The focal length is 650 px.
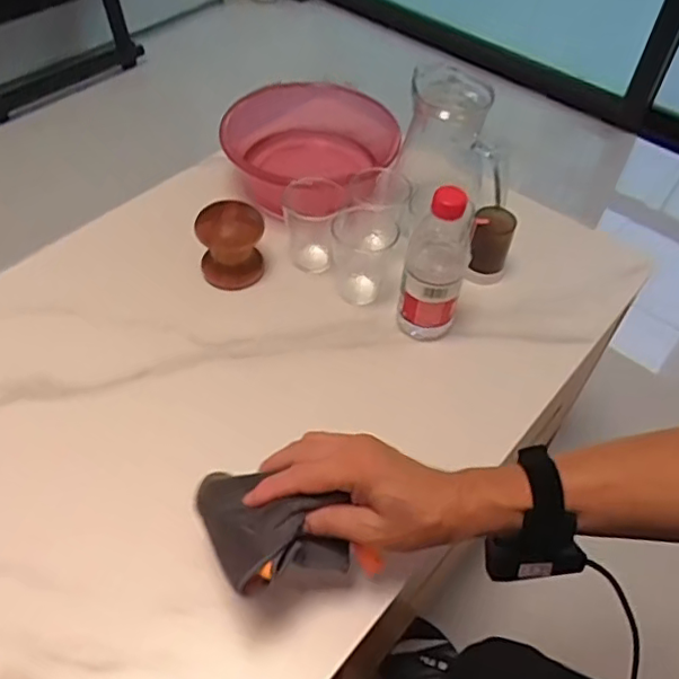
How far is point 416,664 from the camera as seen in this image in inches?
34.49

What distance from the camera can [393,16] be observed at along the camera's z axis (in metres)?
1.96

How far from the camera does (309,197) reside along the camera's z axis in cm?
72.7

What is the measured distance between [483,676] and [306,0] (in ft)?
6.36

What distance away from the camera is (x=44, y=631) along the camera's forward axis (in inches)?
19.55

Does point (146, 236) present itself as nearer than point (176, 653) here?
No

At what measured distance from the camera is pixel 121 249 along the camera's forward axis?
784 millimetres

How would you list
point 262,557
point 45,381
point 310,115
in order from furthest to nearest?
point 310,115 > point 45,381 > point 262,557

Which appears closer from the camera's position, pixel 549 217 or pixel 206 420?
pixel 206 420

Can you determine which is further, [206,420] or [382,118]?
[382,118]

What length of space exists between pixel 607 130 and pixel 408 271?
170.8 centimetres

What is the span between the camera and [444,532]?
464mm

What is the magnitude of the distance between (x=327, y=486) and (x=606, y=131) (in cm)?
196.2

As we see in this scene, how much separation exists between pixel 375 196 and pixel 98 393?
0.39 metres

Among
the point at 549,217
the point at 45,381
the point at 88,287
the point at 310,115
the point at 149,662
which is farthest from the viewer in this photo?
the point at 310,115

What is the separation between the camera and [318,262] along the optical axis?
0.77 metres

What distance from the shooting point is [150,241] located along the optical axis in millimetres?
794

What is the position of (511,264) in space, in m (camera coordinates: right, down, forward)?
(0.227, -0.099, 0.865)

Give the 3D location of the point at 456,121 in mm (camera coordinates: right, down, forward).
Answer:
(127, -238, 712)

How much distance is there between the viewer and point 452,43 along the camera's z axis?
1997 millimetres

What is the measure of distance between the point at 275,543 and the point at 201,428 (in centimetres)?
26.1

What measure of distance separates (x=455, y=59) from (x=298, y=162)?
1.36 meters

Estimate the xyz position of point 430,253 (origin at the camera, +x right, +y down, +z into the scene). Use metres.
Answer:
(0.096, -0.091, 0.689)
